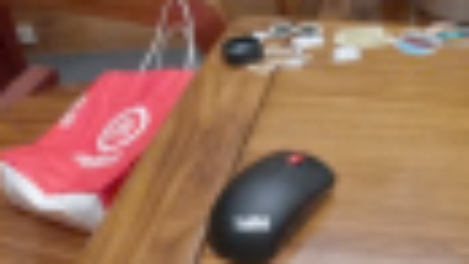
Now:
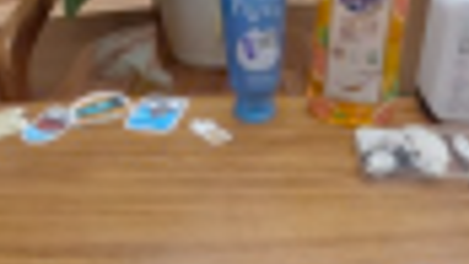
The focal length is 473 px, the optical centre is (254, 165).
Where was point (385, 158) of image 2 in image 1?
out of view
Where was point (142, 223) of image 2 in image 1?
out of view
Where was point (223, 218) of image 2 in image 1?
out of view
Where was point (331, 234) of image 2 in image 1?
out of view
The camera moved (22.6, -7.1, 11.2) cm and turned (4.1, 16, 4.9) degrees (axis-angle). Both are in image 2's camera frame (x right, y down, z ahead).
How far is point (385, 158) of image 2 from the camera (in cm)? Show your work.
Same point in image 1: out of view, so can't triangulate
Estimated depth ≈ 36.5 cm
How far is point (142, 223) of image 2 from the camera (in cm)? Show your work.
Same point in image 1: out of view, so can't triangulate
Estimated depth ≈ 32.3 cm
